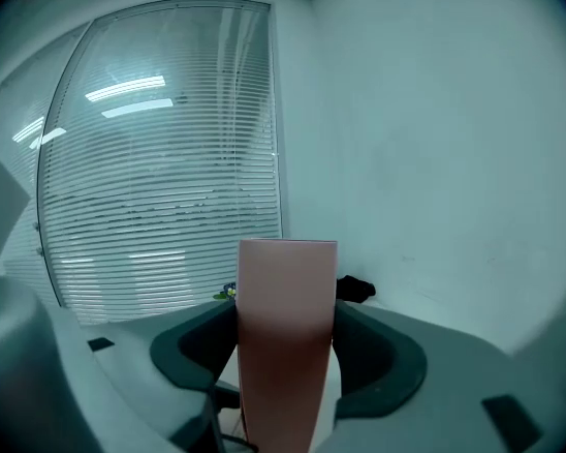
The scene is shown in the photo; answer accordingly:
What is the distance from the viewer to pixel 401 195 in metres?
0.413

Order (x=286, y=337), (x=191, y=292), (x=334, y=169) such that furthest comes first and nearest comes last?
(x=334, y=169), (x=191, y=292), (x=286, y=337)

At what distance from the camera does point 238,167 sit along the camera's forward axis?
54.9 centimetres

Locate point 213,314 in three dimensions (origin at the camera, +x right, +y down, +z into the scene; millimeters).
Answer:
(-33, 42, 65)

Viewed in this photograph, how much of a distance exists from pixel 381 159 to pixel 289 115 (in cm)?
38.5

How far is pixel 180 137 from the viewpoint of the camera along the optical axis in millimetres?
455

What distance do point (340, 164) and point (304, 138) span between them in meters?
0.199

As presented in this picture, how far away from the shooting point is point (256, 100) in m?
0.535

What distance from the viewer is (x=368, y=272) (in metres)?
0.573

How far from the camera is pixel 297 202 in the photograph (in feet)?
1.930

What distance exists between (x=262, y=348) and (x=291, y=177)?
55.8 cm

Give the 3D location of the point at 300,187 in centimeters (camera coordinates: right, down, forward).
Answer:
(6.5, -14.8, 58.5)

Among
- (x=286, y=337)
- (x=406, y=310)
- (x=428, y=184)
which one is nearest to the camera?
(x=286, y=337)

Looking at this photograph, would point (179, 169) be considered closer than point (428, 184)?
No

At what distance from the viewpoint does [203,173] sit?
506mm

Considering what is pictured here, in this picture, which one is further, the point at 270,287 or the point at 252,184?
the point at 252,184

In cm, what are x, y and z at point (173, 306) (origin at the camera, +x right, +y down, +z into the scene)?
(-42.3, 30.9, 49.6)

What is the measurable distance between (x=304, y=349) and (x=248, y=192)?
1.826 feet

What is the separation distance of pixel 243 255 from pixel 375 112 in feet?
2.105

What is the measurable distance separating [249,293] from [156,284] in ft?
2.061

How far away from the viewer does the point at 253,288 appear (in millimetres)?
79

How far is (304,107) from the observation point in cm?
55.5

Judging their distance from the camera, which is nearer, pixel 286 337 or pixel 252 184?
pixel 286 337
